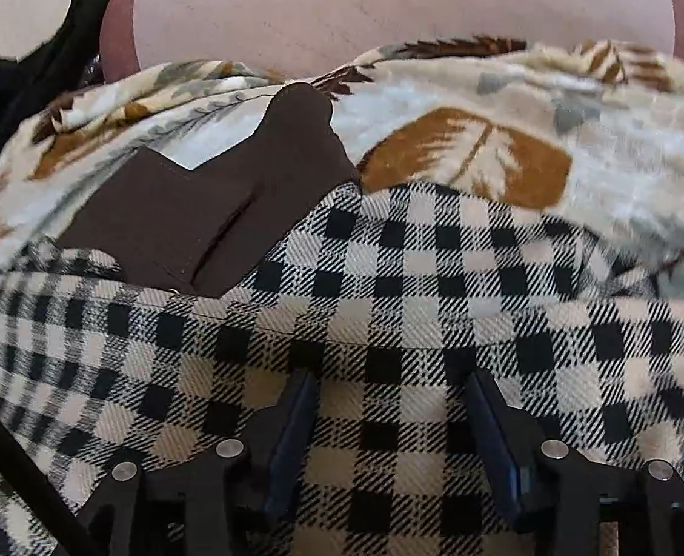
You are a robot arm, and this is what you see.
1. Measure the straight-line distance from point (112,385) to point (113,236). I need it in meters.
0.088 m.
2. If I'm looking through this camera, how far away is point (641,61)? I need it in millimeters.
229 mm.
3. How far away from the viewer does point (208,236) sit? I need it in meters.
0.163 m.
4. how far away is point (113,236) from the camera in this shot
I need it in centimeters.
17.1 cm.
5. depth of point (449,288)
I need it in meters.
0.136 m.
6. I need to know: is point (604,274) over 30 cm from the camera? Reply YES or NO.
NO.
